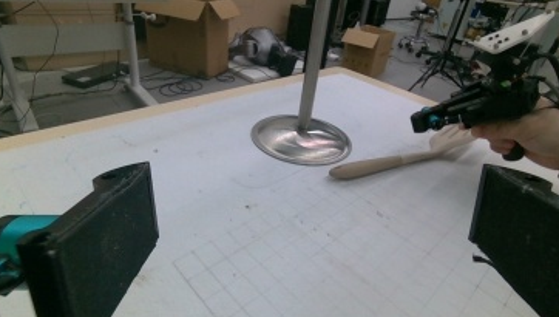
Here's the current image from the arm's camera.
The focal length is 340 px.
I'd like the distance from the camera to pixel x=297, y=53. Around 9.1 feet
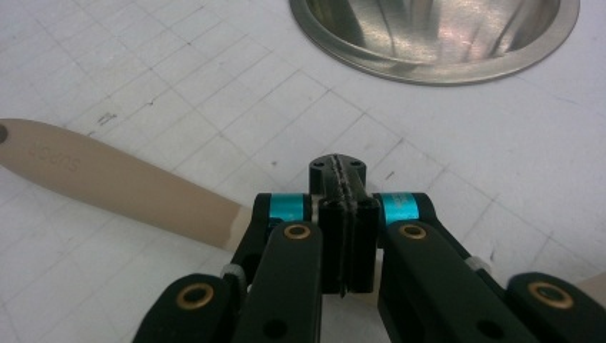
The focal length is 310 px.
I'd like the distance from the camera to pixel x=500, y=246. Around 0.3 feet
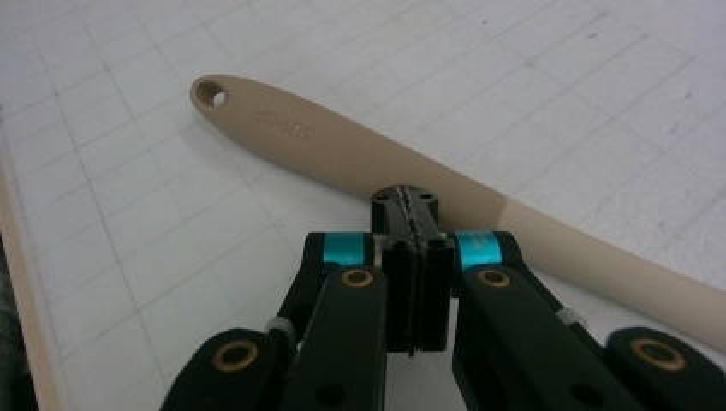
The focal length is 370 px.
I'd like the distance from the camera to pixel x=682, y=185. Around 0.4 feet
